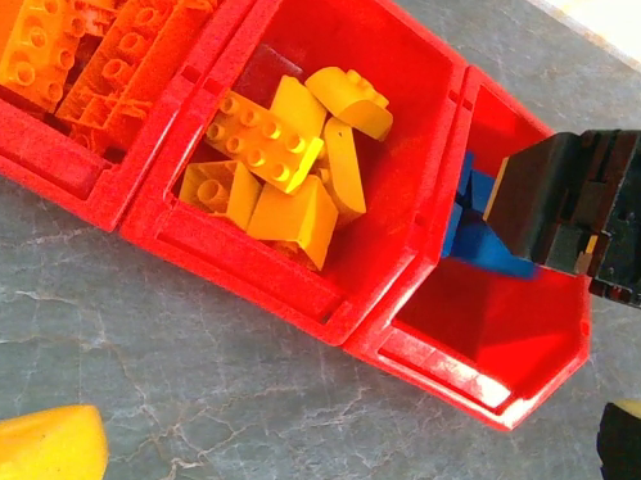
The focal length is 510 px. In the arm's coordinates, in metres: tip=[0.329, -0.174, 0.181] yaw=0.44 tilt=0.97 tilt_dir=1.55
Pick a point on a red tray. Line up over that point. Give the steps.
Red tray: at (320, 16)
Where the gripper would land: (150, 439)
Error right in the picture: about 0.053 m
Error up in the picture: about 0.230 m
Picture right, in the arm's axes = (cos(yaw), sin(yaw)) = (cos(0.44), sin(0.44)) = (0.905, 0.426)
Picture up, in the arm's axes = (-sin(yaw), cos(yaw)) = (-0.426, 0.905)
Move = error right * picture right + error up * picture up = 0.053 * (0.905, 0.426) + 0.230 * (-0.426, 0.905) = (-0.050, 0.231) m
New position = tip + move = (0.329, -0.174) + (-0.050, 0.231) = (0.279, 0.057) m
Distance to move = sqrt((-0.050)^2 + 0.231^2) = 0.236 m
Lined up before the move (within 0.02 m)? 0.236 >= 0.02, so no
